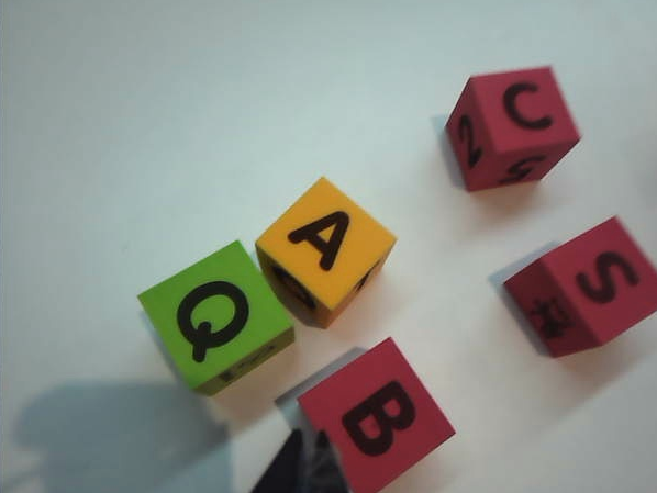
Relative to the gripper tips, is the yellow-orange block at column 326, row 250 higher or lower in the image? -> Higher
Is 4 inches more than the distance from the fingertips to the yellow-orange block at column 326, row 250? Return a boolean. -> False
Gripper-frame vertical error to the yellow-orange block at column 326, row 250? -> 1.4 inches down
